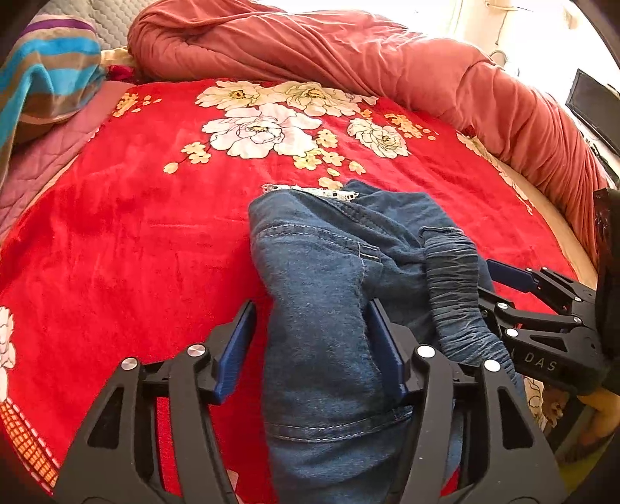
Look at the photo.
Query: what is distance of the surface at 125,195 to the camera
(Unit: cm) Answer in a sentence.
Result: Looking through the camera, the surface at 125,195 is about 17.8 cm away.
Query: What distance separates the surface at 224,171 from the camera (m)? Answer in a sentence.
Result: From where the picture was taken, the surface at 224,171 is about 0.216 m away.
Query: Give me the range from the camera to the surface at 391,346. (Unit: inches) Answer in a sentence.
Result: Looking through the camera, the surface at 391,346 is about 3.0 in away.
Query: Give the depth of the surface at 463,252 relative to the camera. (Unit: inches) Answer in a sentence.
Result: The surface at 463,252 has a depth from the camera of 4.4 in.
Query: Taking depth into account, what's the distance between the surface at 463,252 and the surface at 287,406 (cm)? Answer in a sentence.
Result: Going straight from the surface at 463,252 to the surface at 287,406 covers 11.4 cm.
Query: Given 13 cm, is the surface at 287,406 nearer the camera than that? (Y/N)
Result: Y
